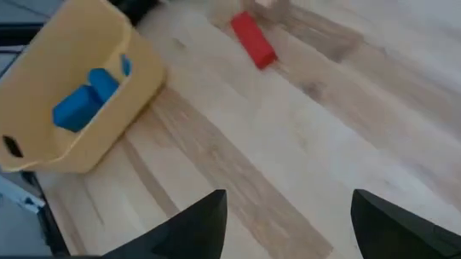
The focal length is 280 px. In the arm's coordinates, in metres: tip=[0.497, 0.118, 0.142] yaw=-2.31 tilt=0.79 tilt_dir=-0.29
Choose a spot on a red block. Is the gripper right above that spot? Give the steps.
Red block: pixel (258, 48)
Going straight down, the gripper lands at: (346, 229)
Gap right in the image ≈ -0.070 m
Gap up in the image ≈ 0.189 m
Image right, in the arm's axes = (cos(yaw), sin(yaw)) = (cos(-2.31), sin(-2.31)) = (-0.674, -0.739)
Image up, in the arm's axes = (-sin(yaw), cos(yaw)) = (0.739, -0.674)
Move = gap right × image right + gap up × image up = -0.070 × (-0.674, -0.739) + 0.189 × (0.739, -0.674) = (0.187, -0.076) m
New position = tip + move = (0.497, 0.118) + (0.187, -0.076) = (0.684, 0.042) m
Distance to move = √(0.187² + (-0.076)²) = 0.202 m
Lined up (within 0.02 m)? 0.202 ≥ 0.02, so no
